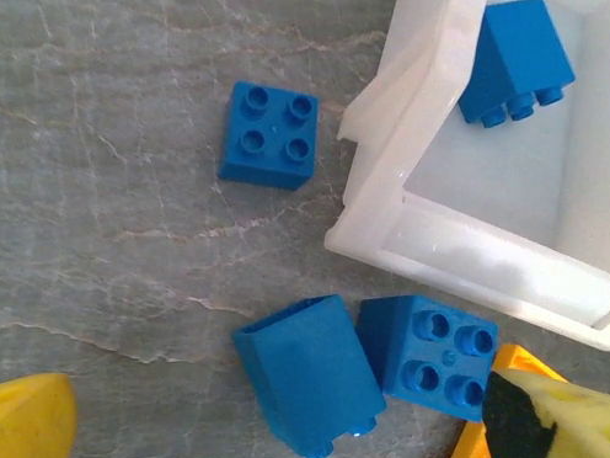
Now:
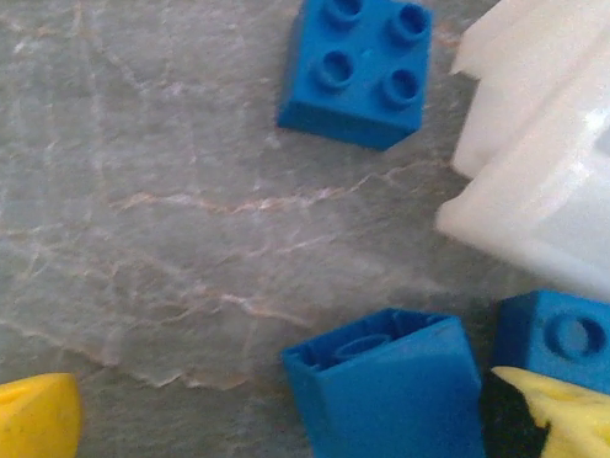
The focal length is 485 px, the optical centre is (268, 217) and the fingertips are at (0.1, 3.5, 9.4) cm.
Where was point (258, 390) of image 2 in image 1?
[216, 361]
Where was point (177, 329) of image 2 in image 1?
[157, 322]
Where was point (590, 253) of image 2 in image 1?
[419, 256]
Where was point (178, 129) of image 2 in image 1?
[150, 185]
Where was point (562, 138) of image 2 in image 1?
[384, 185]
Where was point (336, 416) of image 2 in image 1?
[266, 365]
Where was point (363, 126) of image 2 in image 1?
[276, 175]
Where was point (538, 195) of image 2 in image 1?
[377, 222]
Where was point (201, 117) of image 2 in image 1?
[165, 175]
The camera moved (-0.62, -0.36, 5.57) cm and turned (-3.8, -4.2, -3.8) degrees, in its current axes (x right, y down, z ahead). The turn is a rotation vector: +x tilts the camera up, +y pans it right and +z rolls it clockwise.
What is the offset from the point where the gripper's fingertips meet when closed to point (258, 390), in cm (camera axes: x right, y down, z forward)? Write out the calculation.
In image 1: (216, 361)
Lens distortion: small
Corrected for the turn = (216, 361) rotated by (3.8, 4.2, 3.8) degrees = (244, 323)
Disparity in y = 323 - 390 = -67 px
Pixels from centre = 323 - 217 = 106 px
Depth = (focal length * move down - pixels from centre * move ahead) / disparity = (485 * (-0.36) - 106 * 5.57) / (-67) = (-174.6 - 590.42) / (-67) = -765.02 / (-67) = 11.4 cm
Right of the camera = (x - centre x) * depth / focal length = (258 - 268) * 11.4 / 485 = -0.2 cm
Down from the camera = (y - centre y) * depth / focal length = (390 - 217) * 11.4 / 485 = 4.1 cm
From the fingertips = (right, down, depth) - fingertips = (-0.2, 4.1, 11.4) - (0.1, 3.5, 9.4) = (-0.3, 0.6, 2.0) cm
Between the fingers? no
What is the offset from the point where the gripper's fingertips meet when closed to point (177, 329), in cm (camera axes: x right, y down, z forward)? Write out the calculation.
In image 1: (157, 322)
Lens distortion: small
Corrected for the turn = (157, 322) rotated by (3.8, 4.2, 3.8) degrees = (189, 281)
Disparity in y = 281 - 329 = -48 px
Pixels from centre = 281 - 217 = 64 px
Depth = (focal length * move down - pixels from centre * move ahead) / disparity = (485 * (-0.36) - 64 * 5.57) / (-48) = (-174.6 - 356.48) / (-48) = -531.08 / (-48) = 11.1 cm
Right of the camera = (x - centre x) * depth / focal length = (177 - 268) * 11.1 / 485 = -2.1 cm
Down from the camera = (y - centre y) * depth / focal length = (329 - 217) * 11.1 / 485 = 2.6 cm
From the fingertips = (right, down, depth) - fingertips = (-2.1, 2.6, 11.1) - (0.1, 3.5, 9.4) = (-2.2, -0.9, 1.7) cm
Between the fingers? no
